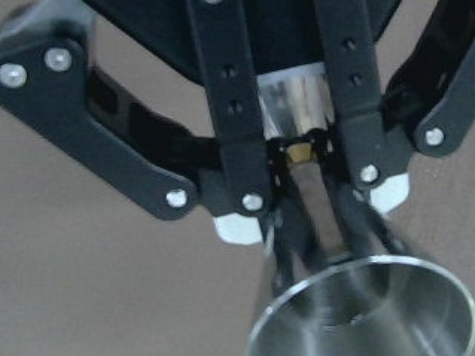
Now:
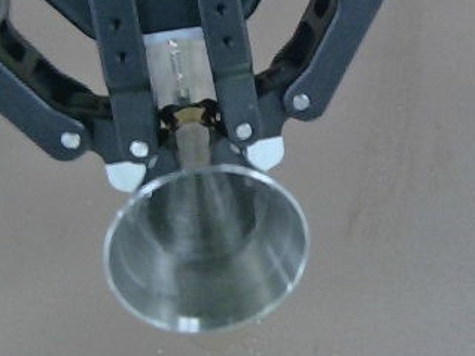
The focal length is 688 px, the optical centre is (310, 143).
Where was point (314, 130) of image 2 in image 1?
hidden
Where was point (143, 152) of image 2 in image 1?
moved
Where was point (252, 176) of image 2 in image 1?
moved
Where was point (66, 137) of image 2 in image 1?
moved
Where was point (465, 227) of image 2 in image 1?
out of view
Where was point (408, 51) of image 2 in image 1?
hidden
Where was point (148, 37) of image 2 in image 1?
moved
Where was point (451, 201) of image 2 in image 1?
out of view
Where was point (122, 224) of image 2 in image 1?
moved
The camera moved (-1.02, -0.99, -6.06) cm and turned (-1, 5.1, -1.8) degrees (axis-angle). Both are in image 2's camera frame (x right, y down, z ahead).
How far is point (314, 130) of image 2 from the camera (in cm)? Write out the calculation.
In image 1: hidden, so can't triangulate
Depth by eye ≈ 39.3 cm
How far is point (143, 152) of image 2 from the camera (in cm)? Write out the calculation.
In image 1: it moved, so can't triangulate
Depth by eye ≈ 18.2 cm
